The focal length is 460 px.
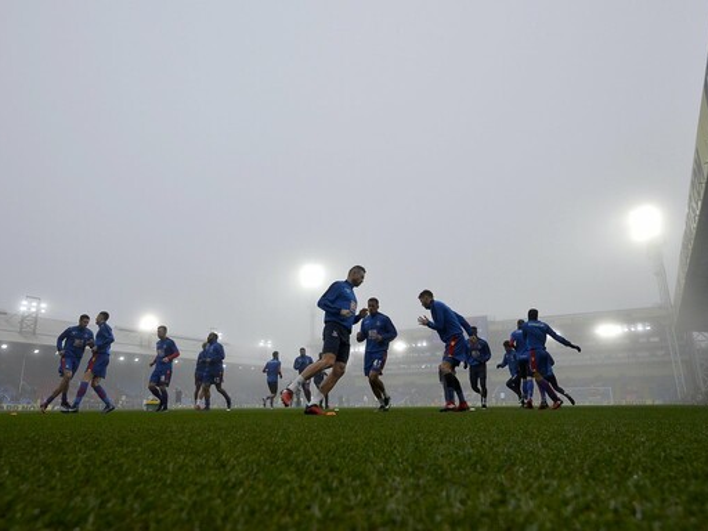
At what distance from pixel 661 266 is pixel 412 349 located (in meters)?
36.8

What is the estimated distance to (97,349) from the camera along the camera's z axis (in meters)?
9.33

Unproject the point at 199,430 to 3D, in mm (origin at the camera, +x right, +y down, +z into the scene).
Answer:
(-1329, 1421, 3880)

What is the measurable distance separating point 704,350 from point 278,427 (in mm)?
57181

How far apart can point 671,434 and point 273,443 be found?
287cm

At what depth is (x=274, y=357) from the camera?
16307 millimetres

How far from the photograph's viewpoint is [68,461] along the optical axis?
205 cm

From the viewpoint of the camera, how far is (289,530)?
43.0 inches

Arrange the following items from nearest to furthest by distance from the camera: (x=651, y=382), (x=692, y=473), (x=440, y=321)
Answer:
1. (x=692, y=473)
2. (x=440, y=321)
3. (x=651, y=382)

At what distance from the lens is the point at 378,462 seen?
2111mm

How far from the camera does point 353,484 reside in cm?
163

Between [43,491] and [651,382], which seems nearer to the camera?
[43,491]

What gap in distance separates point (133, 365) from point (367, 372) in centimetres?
4554

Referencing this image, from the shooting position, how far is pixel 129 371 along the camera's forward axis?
160ft

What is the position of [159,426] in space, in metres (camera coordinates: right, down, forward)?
(-1.90, 1.58, 4.40)

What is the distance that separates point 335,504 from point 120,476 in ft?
3.02

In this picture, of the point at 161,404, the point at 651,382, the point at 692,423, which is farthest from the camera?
the point at 651,382

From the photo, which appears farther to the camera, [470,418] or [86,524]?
[470,418]

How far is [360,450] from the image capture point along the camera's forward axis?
2565mm

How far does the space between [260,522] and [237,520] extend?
6cm

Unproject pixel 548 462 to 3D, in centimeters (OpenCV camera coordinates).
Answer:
(88, 90, 213)

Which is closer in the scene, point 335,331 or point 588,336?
point 335,331

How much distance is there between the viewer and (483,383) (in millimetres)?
11353
